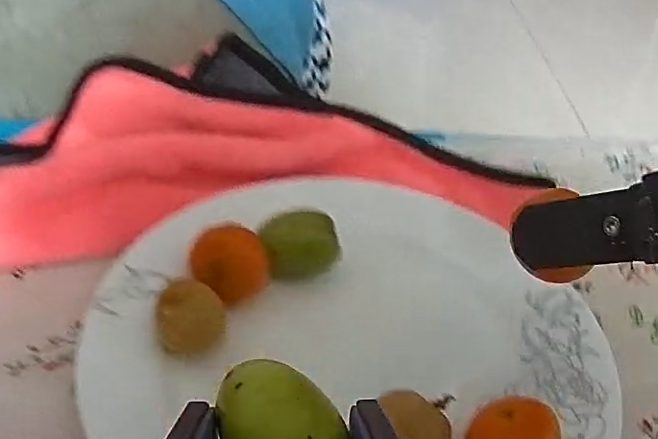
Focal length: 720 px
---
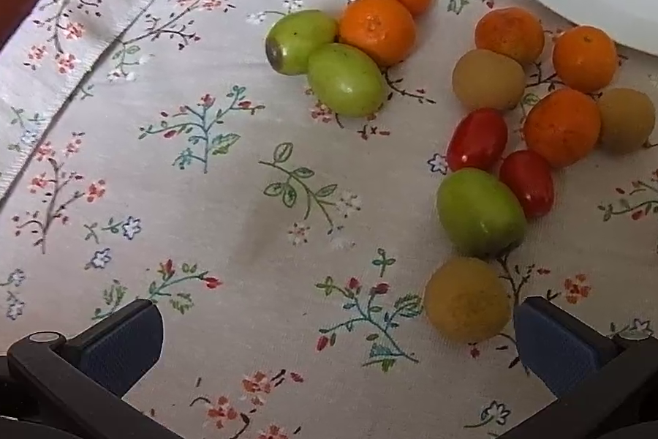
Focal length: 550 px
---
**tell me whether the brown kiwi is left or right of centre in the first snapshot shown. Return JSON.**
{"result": "left"}

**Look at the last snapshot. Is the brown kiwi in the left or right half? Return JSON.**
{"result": "right"}

